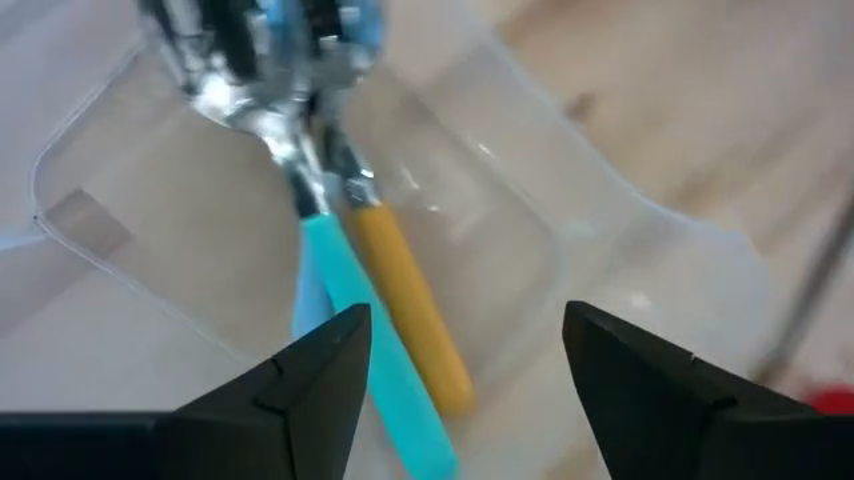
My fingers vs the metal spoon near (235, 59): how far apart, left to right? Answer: 0.066 m to the left.
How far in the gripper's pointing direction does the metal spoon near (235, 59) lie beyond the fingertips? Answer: 0.036 m.
